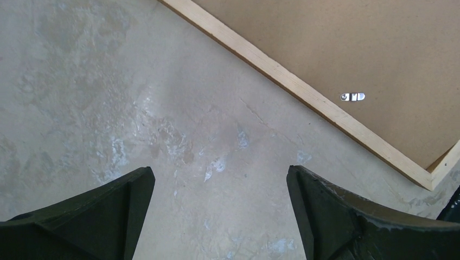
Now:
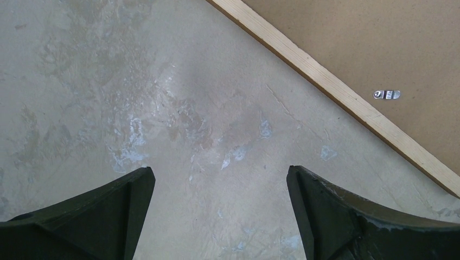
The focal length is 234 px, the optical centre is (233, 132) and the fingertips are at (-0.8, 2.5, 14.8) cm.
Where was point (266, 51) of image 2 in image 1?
[238, 64]
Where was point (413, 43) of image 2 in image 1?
[371, 49]
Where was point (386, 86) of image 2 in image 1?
[351, 89]
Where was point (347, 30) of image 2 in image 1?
[312, 40]
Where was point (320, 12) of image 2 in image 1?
[287, 25]
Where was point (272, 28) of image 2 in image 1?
[243, 40]
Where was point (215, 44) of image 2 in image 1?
[188, 64]
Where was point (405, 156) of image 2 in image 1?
[373, 152]
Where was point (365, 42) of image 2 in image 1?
[329, 50]
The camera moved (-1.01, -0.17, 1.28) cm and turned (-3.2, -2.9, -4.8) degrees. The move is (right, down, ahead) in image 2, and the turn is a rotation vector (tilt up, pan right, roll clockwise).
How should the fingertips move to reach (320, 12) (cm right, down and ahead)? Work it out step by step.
In image 1: (287, 25)
Lens distortion: small
Corrected for the turn = (287, 25) rotated by (3.2, 2.9, 4.8) degrees = (311, 13)
Disparity in x = 311 - 320 = -9 px, too small to triangulate
Depth by eye: about 20.6 cm
Right of the camera: about 7.8 cm
Down from the camera: about -10.7 cm
From the fingertips = (right, down, depth) - fingertips = (7.8, -10.7, 20.6) - (-0.8, 2.5, 14.8) = (8.6, -13.2, 5.8) cm
Between the fingers? no
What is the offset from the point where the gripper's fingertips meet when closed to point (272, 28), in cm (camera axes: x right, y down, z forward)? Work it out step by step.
In image 1: (243, 40)
Lens distortion: small
Corrected for the turn = (243, 40) rotated by (3.2, 2.9, 4.8) degrees = (264, 26)
Disparity in x = 264 - 272 = -8 px, too small to triangulate
Depth by eye: about 20.3 cm
Right of the camera = (x - centre x) * depth / focal length = (272 - 233) * 20.3 / 234 = 3.4 cm
Down from the camera = (y - centre y) * depth / focal length = (28 - 132) * 20.3 / 234 = -9.0 cm
From the fingertips = (right, down, depth) - fingertips = (3.4, -9.0, 20.3) - (-0.8, 2.5, 14.8) = (4.2, -11.5, 5.5) cm
Between the fingers? no
